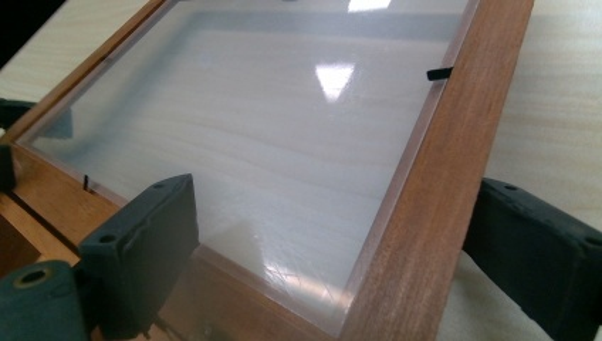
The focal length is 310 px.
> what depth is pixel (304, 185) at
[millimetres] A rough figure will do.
The camera is 148 mm from pixel (304, 185).
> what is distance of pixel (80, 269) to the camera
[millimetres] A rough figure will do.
Estimated at 61 mm.
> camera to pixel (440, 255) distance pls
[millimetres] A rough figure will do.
Around 70 mm.
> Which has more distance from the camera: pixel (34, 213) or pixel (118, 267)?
Pixel (34, 213) lies farther out.
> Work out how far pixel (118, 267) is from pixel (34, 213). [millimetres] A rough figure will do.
Roughly 86 mm in a straight line.
